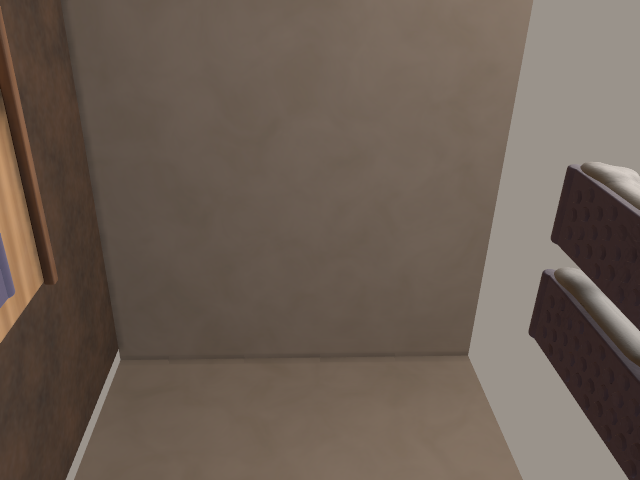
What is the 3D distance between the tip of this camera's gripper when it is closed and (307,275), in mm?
3794

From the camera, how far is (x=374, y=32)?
126.45 inches

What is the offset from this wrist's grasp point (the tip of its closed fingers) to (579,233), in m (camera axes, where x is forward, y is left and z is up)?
(-0.012, -0.061, 0.005)

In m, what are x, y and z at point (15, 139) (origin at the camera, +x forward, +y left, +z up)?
(0.847, 0.447, 0.147)

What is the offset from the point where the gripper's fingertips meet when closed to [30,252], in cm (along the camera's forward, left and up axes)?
(78.0, 44.9, -1.7)

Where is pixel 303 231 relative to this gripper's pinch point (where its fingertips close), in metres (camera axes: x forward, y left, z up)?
(3.630, 0.100, 0.059)

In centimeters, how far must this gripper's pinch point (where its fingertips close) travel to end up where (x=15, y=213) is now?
85.6

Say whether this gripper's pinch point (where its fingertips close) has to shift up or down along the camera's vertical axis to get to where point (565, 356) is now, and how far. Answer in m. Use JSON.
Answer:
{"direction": "down", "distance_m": 0.022}

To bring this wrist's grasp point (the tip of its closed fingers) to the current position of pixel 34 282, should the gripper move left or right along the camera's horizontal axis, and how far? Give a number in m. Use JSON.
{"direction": "left", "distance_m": 0.450}

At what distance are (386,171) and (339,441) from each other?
1690mm

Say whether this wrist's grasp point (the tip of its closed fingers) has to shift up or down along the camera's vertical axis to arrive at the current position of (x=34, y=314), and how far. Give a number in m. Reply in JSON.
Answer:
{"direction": "down", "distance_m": 0.349}

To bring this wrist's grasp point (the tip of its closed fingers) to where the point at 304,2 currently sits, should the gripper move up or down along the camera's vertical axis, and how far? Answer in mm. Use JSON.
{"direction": "up", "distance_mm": 1288}

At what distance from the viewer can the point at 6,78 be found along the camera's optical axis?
2.646ft

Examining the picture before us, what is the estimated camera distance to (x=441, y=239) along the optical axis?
3.844 meters

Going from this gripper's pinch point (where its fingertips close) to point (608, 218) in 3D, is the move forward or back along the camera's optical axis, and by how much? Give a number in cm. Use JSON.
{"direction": "back", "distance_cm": 2.2}

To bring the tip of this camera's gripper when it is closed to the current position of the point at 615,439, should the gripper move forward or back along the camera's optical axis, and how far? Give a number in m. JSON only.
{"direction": "back", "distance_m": 0.024}

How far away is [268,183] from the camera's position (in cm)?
359.2

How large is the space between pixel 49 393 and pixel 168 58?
74.14 inches

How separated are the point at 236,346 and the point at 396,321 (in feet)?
3.821

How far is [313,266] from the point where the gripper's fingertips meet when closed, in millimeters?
3760
